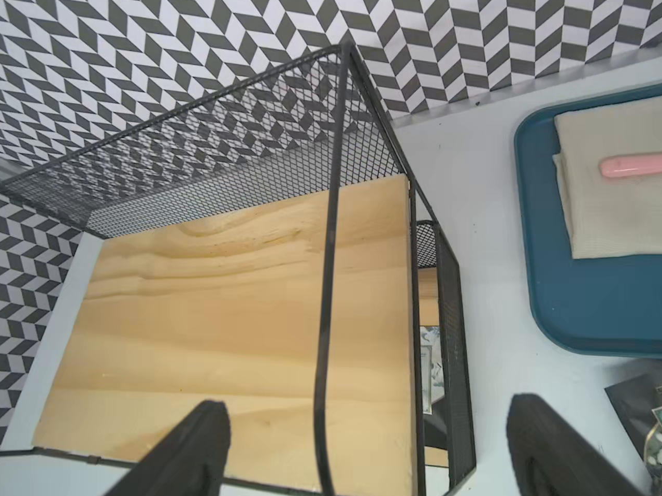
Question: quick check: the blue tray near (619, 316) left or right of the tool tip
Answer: right

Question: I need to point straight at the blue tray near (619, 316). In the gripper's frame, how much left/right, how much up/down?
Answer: 22.4 cm right, 11.2 cm down

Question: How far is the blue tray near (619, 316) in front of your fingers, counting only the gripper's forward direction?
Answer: 15.5 cm

